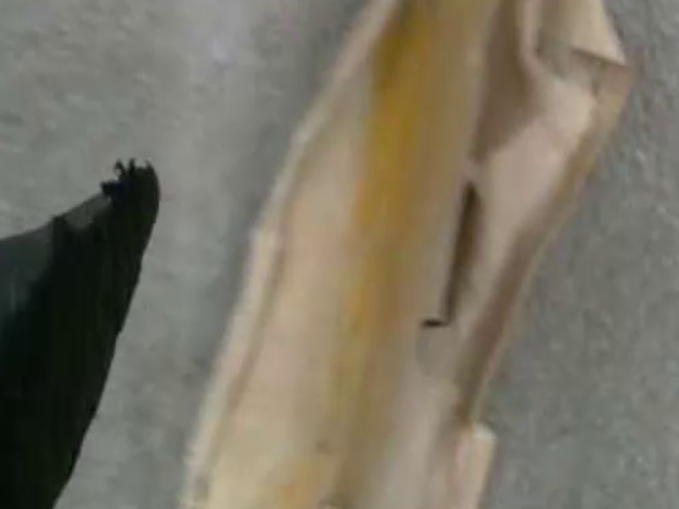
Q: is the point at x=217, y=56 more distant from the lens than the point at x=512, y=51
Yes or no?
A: Yes.
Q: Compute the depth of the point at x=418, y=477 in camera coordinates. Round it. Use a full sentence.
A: The depth of the point at x=418, y=477 is 19 cm.
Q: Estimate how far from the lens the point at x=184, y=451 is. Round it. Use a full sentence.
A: From the lens, the point at x=184, y=451 is about 20 cm away.
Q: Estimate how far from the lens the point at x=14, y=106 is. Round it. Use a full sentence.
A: Measured from the camera, the point at x=14, y=106 is 20 cm away.
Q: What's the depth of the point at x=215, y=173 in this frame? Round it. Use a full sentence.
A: The camera is separated from the point at x=215, y=173 by 20 cm.
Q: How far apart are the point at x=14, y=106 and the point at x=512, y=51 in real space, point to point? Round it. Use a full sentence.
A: The Euclidean distance from the point at x=14, y=106 to the point at x=512, y=51 measures 14 cm.
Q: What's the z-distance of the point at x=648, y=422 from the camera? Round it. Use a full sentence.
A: Looking through the camera, the point at x=648, y=422 is about 21 cm away.
